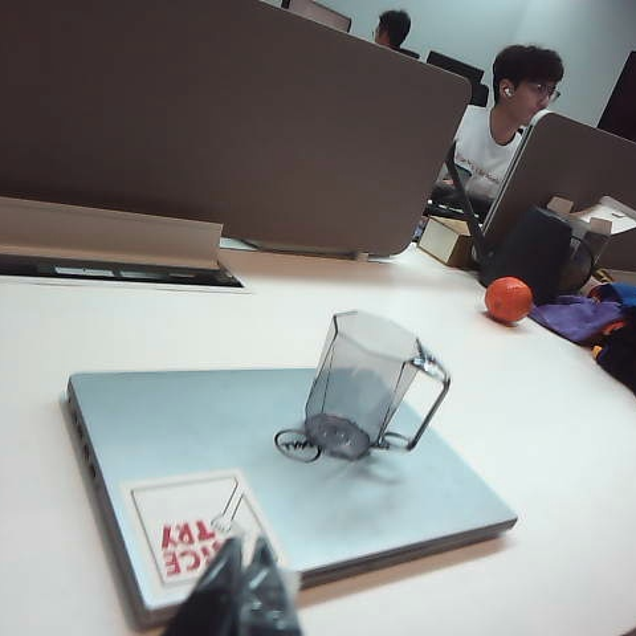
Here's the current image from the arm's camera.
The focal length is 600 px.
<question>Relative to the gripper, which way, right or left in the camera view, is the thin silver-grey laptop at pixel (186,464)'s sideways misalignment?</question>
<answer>left</answer>
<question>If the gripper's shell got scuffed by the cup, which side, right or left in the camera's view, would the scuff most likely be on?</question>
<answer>right</answer>
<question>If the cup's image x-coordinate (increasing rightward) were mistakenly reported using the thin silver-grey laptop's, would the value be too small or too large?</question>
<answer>too small</answer>
